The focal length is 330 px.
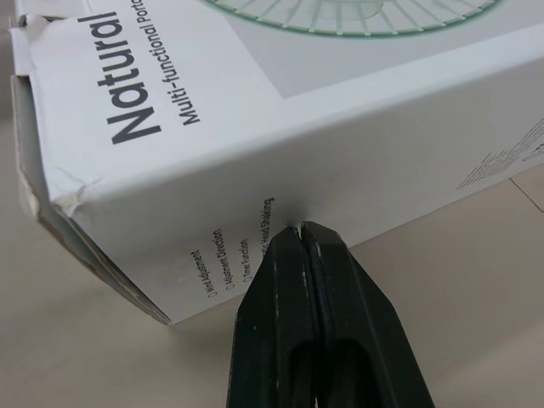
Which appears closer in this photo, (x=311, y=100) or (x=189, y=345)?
(x=311, y=100)

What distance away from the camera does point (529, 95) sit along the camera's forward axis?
9.5 cm

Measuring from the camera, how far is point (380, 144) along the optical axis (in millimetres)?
82

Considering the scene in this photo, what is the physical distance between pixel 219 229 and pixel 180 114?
0.028m

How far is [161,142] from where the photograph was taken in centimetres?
6.6

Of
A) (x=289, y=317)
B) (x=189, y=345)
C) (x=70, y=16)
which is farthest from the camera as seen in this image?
(x=189, y=345)

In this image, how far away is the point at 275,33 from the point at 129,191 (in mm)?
58

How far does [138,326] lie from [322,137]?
0.358 feet

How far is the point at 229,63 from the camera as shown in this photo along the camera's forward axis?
0.265 feet

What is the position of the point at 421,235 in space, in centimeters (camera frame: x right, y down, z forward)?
(6.9, 1.5, 15.4)

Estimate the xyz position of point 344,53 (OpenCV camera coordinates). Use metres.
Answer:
(0.018, -0.038, 0.083)

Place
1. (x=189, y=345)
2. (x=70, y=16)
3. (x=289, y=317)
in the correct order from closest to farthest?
1. (x=289, y=317)
2. (x=70, y=16)
3. (x=189, y=345)

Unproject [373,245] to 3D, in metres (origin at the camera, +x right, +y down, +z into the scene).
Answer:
(0.045, 0.019, 0.149)

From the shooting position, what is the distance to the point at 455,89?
0.257ft

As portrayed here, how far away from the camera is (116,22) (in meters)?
0.087

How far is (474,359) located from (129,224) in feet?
0.459

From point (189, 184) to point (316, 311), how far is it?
1.38 inches

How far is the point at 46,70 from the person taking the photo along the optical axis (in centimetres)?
7.7

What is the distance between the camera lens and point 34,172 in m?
0.064

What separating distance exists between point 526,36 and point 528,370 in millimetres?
124

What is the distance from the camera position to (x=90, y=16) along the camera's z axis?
88 mm

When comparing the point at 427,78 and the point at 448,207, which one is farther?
the point at 448,207

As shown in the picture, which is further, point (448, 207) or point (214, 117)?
point (448, 207)
